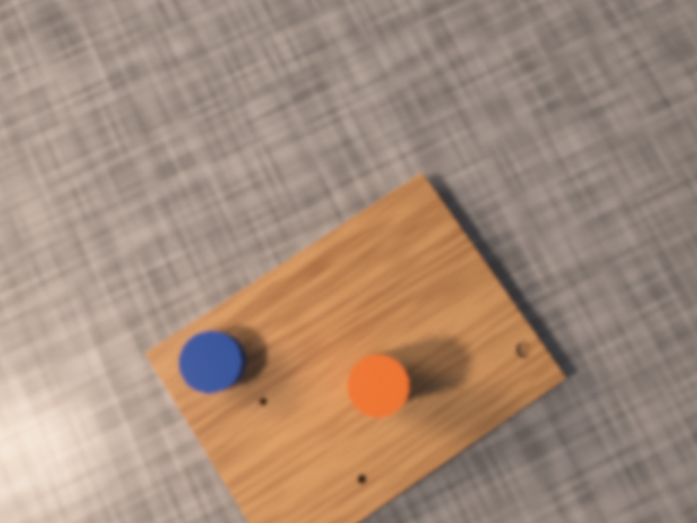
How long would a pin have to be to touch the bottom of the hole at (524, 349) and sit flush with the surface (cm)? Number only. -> 0.4
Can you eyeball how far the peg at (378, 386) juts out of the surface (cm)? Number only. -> 4.7
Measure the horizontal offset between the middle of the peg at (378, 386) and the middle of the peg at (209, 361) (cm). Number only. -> 8.1
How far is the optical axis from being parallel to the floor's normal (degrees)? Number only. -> 9
